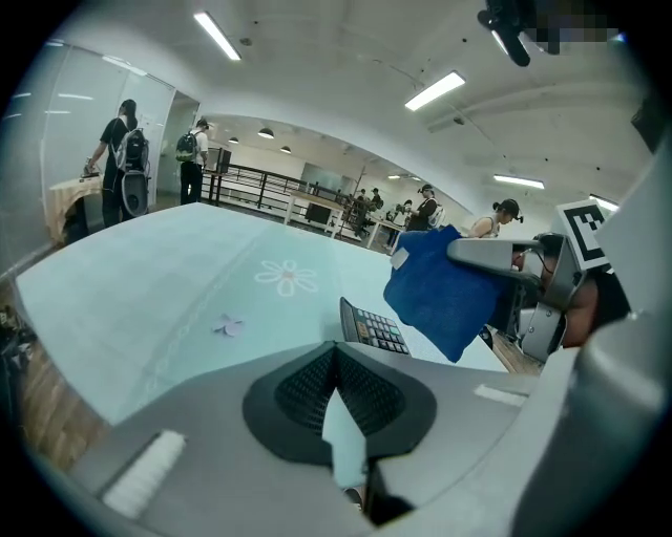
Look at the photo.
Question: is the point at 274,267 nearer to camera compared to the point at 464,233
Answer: yes

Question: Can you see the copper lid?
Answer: no

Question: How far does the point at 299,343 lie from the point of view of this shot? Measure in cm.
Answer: 22 centimetres

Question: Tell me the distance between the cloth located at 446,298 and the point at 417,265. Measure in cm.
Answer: 5 centimetres

